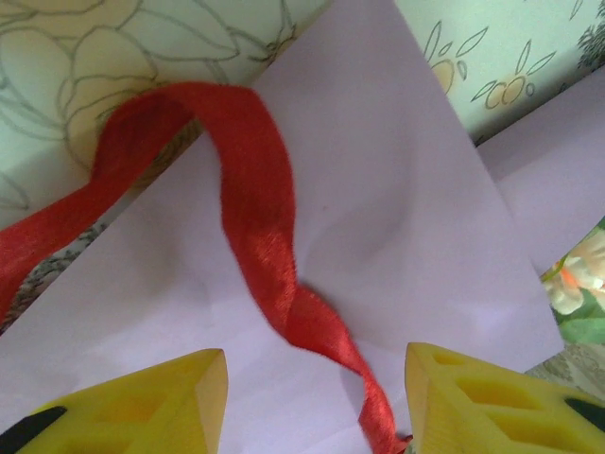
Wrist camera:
the ribbon at pixel (255, 200) left/right from fingers: 1.4cm left
fingertip distance (the paper at pixel (406, 208)): 5.2cm
Up/down to aim the fingers at the ribbon at pixel (255, 200) (camera frame): Up
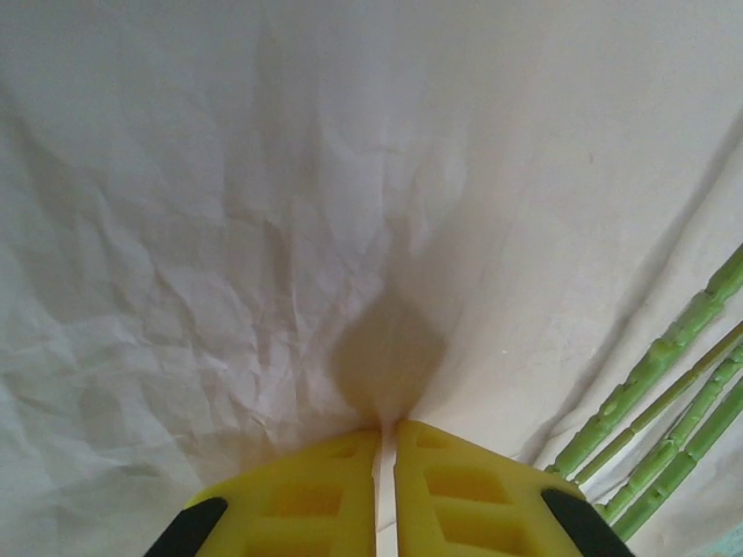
the paper at pixel (348, 232) left/right from fingers: 0.5cm left
fingertip distance (the flowers at pixel (646, 370)): 8.3cm
Up/down to aim the fingers at the paper at pixel (348, 232) (camera frame): Up
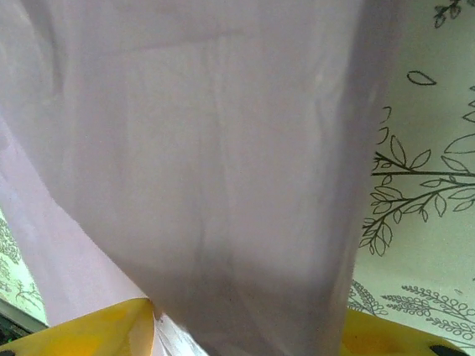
fingertip distance (the paper at pixel (213, 170)): 4.1cm
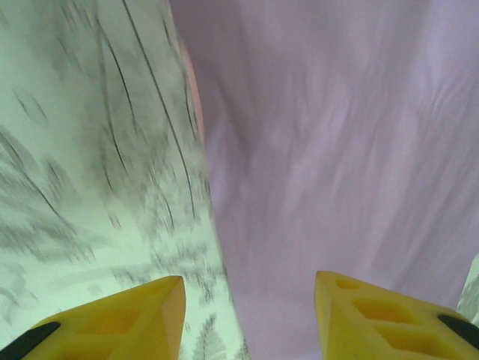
fingertip distance (the paper at pixel (337, 150)): 9.0cm
